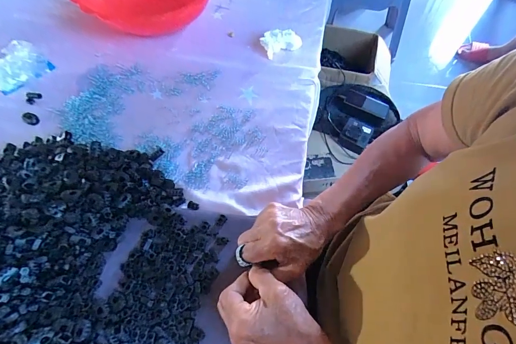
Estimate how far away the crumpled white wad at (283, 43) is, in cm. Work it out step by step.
Opposite edges: (263, 49), (298, 35)
Real size ~ 6.8 cm
Size in the image = sqrt((298 - 263)**2 + (49 - 35)**2) = 38 px
Focal length ~ 300 px
Depth = focal length * real size / size in the image = 300 * 6.8 / 38 = 53.7 cm
